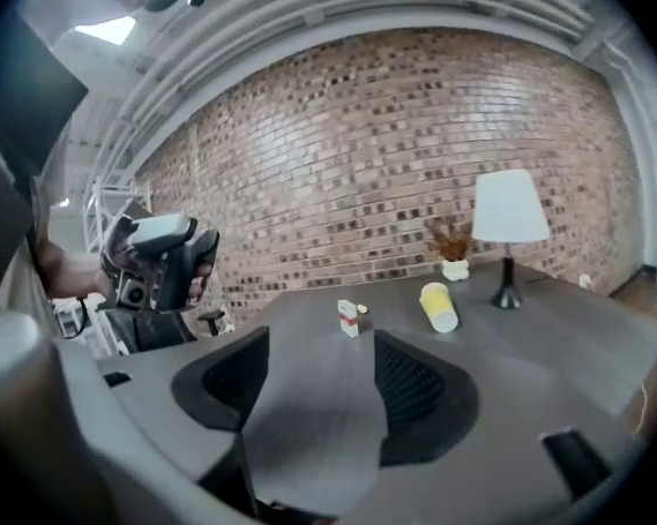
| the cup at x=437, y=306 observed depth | 15.6 in |
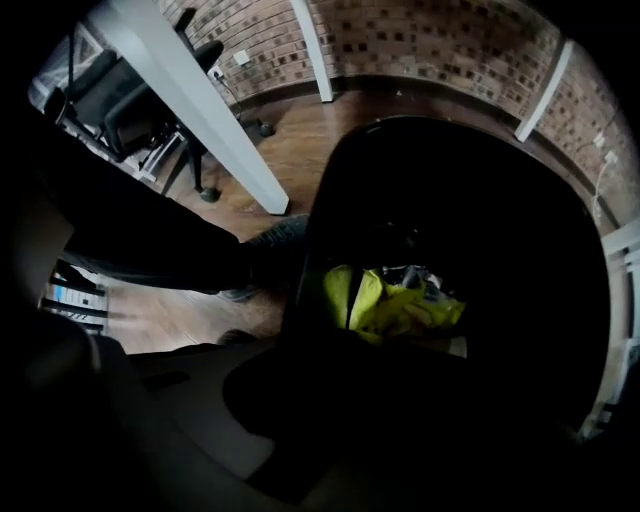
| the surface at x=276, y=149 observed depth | 19.8 in |
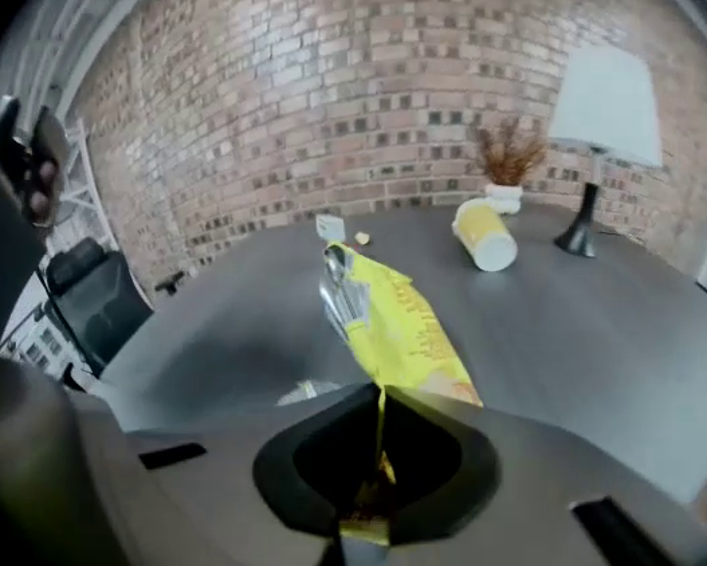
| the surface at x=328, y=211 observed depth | 31.7 in |
